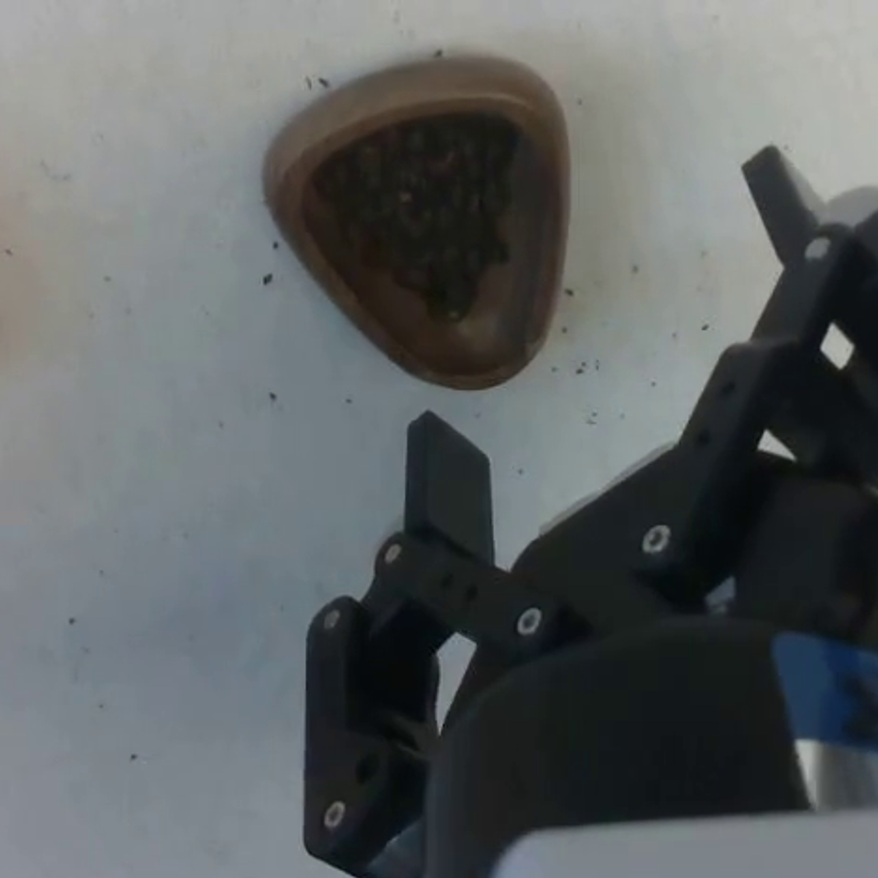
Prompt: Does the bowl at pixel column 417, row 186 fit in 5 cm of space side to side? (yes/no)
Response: no

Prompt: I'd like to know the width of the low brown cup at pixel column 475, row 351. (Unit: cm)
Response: It measures about 7.3 cm.

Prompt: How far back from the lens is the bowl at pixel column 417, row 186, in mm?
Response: About 296 mm.

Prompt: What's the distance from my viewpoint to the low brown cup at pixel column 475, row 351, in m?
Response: 0.326 m.

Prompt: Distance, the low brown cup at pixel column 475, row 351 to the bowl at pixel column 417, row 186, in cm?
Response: Close to 5.2 cm.

